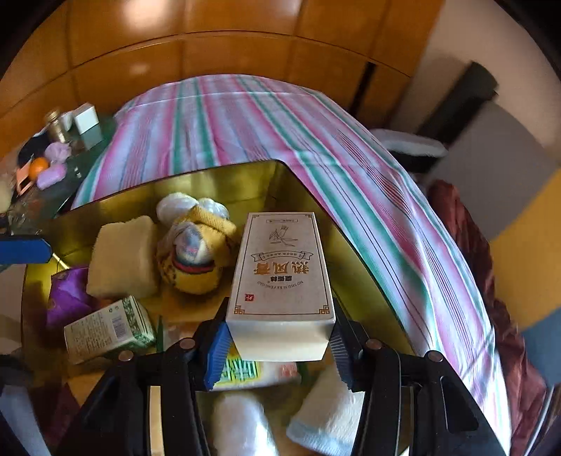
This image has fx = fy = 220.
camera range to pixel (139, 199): 0.16 metres
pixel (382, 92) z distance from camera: 0.79 metres
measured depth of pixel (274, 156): 0.29 metres
